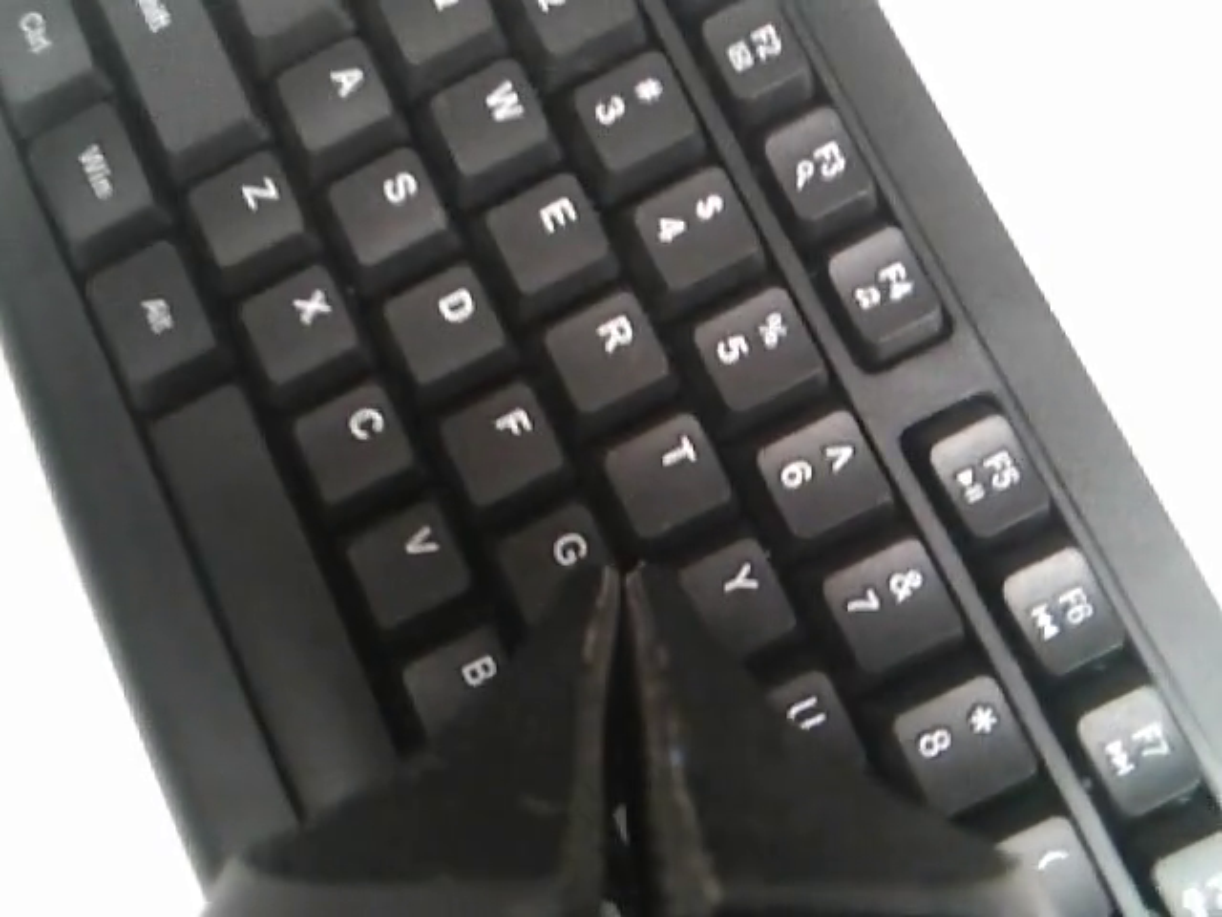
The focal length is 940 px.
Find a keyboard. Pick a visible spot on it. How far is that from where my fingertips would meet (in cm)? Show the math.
Where the fingertips would meet: pixel (621, 684), depth ≈ 12.0 cm
Keyboard: pixel (417, 310), depth ≈ 13.5 cm
Forward = object depth - fingertip depth = 13.5 - 12.0 = 1.5 cm
Right of the fingertips ≈ -2.9 cm
Down from the fingertips ≈ -4.9 cm
Total distance = √(forward² + right² + down²) = √(1.5² + (-2.9)² + (-4.9)²) = 5.9 cm
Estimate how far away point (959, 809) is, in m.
0.121
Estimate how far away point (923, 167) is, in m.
0.133
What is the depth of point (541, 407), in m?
0.133
